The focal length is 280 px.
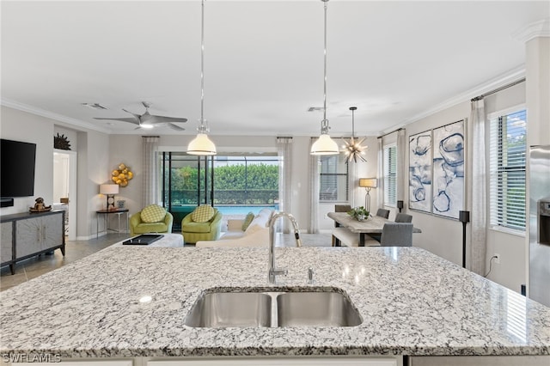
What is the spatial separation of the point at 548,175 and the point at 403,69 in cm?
174

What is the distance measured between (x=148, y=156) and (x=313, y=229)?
4.60 m

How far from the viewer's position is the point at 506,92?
3.51 metres

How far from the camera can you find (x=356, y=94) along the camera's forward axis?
4.18 meters

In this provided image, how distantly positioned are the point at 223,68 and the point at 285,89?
3.44ft

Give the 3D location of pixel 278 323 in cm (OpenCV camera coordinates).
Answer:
(1, 62, 124)

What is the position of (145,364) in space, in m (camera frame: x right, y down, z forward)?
(-0.40, 0.56, 0.88)

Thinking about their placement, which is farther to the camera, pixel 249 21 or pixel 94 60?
pixel 94 60

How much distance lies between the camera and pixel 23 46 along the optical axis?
2.72 metres

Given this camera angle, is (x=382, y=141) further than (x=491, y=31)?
Yes

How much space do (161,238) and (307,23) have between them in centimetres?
375

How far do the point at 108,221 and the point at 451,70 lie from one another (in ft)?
25.9

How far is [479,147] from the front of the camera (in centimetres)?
379

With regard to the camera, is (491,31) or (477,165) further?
(477,165)

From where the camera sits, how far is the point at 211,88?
3.95 m

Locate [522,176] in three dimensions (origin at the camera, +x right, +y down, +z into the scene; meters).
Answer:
(2.87, -0.07, 3.28)

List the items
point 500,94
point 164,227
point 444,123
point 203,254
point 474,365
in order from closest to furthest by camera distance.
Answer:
1. point 474,365
2. point 203,254
3. point 500,94
4. point 444,123
5. point 164,227

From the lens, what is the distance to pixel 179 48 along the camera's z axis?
276 cm

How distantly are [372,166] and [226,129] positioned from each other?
3895mm

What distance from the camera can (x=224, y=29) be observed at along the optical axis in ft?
7.91

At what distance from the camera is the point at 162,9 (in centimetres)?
213

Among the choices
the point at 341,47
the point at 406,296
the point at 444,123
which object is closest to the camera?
the point at 406,296

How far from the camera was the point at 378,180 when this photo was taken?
7.12 metres
